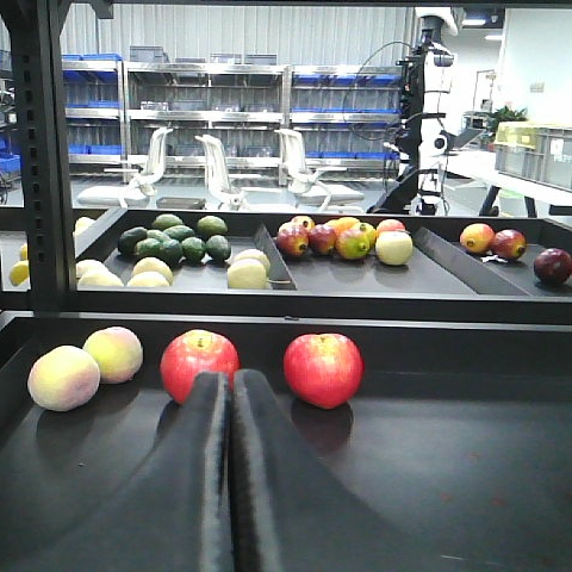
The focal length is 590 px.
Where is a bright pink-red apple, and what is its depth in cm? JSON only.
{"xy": [322, 362], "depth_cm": 70.1}
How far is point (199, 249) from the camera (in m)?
1.330
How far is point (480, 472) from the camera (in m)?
0.610
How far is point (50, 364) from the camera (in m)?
0.684
